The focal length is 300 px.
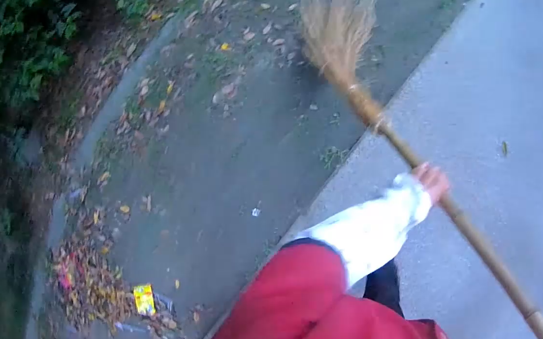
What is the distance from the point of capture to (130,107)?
1.460 metres

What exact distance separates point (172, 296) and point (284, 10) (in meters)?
1.591

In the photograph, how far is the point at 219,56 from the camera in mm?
1405

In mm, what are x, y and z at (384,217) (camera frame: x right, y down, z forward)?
(169, 73, 425)

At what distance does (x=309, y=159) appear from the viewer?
4.360 ft

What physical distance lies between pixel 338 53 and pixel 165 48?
3.072 feet

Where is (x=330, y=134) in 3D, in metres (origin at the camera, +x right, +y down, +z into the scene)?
(0.265, -0.160, 1.320)

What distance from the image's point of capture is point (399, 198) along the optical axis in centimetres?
44.9

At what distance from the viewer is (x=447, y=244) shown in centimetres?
122.9

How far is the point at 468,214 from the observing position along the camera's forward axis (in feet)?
3.640

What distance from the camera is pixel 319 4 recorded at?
1271 millimetres

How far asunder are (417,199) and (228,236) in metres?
1.089

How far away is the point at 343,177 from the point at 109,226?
1.301 m

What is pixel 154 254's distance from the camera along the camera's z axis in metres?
1.465

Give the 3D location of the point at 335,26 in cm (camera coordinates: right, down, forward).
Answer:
(24.9, -62.4, 117.2)

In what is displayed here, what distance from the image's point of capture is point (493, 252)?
1138 millimetres

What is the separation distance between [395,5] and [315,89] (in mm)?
658

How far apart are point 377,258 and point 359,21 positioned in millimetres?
1140
